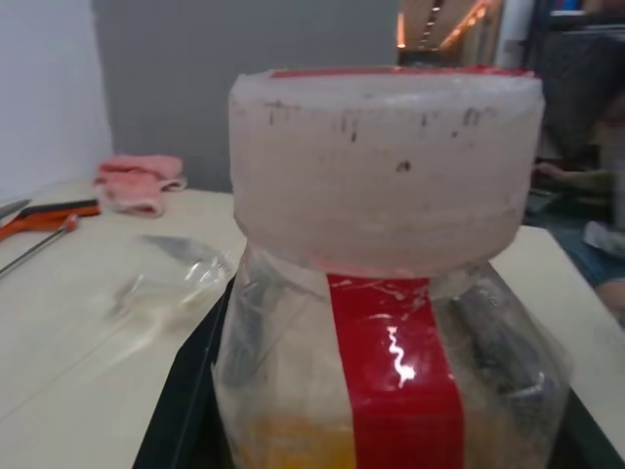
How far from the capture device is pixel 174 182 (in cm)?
66.3

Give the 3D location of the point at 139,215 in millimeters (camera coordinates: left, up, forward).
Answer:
(240, 29, 536)

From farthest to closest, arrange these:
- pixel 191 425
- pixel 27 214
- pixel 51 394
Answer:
pixel 27 214 > pixel 51 394 > pixel 191 425

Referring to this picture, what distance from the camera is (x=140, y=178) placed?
2.024 ft

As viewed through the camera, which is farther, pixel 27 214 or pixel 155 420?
pixel 27 214

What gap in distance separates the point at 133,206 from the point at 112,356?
310 millimetres

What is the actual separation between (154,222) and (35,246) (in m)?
0.138

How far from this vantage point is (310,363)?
0.212 ft

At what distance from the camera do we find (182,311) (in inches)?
12.99

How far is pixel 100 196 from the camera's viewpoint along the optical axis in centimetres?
57.9

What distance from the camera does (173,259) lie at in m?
0.408

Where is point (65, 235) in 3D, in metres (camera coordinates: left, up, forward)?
(0.295, 0.001, 0.461)

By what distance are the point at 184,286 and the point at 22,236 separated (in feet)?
0.790

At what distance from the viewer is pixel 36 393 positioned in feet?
0.791

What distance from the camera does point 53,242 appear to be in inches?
17.39

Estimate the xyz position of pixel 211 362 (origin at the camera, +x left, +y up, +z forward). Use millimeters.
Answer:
(17, -22, 67)

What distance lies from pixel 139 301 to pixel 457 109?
1.103 feet

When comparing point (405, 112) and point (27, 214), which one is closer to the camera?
point (405, 112)

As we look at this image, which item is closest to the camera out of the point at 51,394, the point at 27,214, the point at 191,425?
the point at 191,425

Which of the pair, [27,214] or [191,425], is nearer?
[191,425]

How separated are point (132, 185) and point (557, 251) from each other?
61.7 centimetres

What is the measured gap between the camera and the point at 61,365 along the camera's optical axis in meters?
0.265

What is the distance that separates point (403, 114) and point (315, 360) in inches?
1.73
